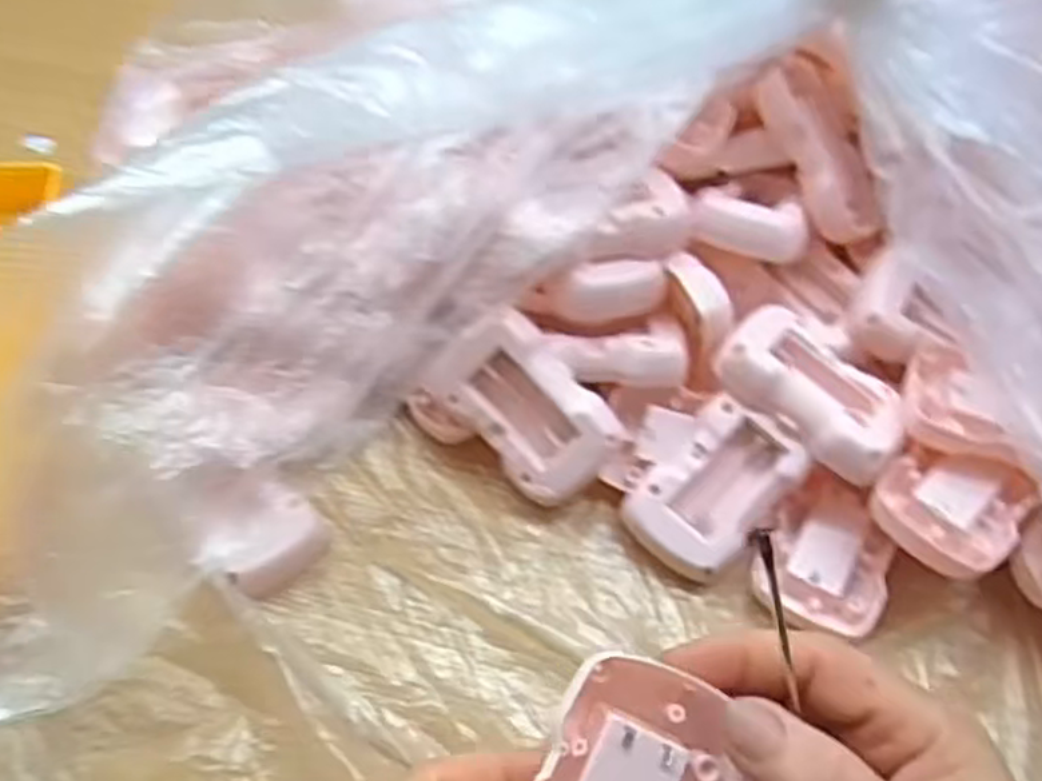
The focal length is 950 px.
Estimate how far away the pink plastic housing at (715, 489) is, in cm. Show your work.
Opposite edges: (773, 424), (654, 557)
Real size ≈ 7.9 cm
Apparent size = √((773 − 654)² + (557 − 424)²) = 178 px
Depth = focal length × real size / apparent size = 950 × 7.9 / 178 = 42.2 cm
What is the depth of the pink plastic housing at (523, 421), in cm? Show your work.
Opposite edges: (481, 362), (593, 482)
Real size ≈ 7.3 cm
Apparent size = √((593 − 481)² + (482 − 362)²) = 164 px
Depth = focal length × real size / apparent size = 950 × 7.3 / 164 = 42.3 cm
